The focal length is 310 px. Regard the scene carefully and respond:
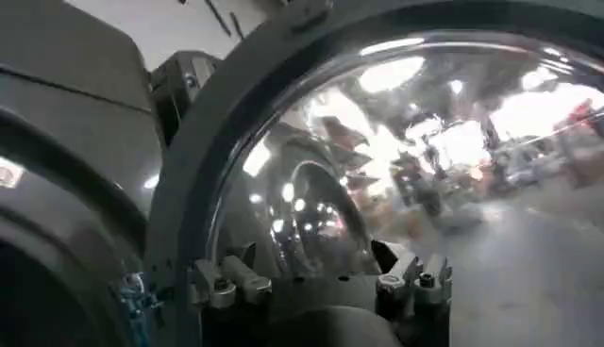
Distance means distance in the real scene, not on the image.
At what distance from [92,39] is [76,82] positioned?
0.087m

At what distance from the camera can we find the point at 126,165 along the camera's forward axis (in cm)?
37.1

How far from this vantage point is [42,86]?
0.336 meters

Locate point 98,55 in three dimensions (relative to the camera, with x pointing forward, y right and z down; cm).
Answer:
(41.3, -27.3, -16.4)

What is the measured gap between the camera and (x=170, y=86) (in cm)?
57.7

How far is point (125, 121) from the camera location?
402 millimetres

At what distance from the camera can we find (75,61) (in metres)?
0.381

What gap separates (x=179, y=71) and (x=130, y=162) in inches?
10.59

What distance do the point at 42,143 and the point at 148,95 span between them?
170 millimetres

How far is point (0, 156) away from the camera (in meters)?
0.292

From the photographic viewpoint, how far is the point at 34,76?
33.2 cm

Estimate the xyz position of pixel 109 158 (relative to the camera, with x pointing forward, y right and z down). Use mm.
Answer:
(357, -224, -22)

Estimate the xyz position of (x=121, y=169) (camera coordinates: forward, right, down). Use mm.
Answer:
(361, -212, -10)

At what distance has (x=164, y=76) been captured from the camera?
22.70 inches

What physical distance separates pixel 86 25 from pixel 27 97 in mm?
154

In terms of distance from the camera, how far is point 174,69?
578 mm

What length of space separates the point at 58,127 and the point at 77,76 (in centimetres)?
8.3
